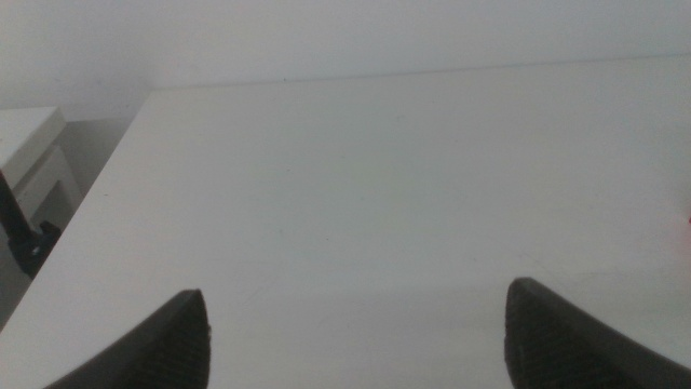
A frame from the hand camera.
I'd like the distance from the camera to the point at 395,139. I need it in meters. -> 0.494 m
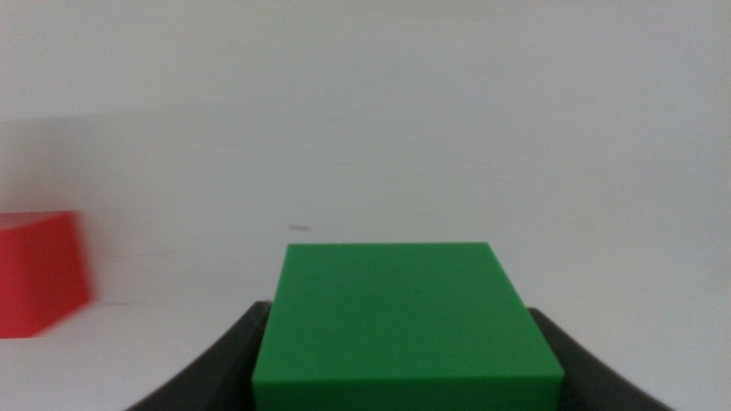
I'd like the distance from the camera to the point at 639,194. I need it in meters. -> 0.260 m
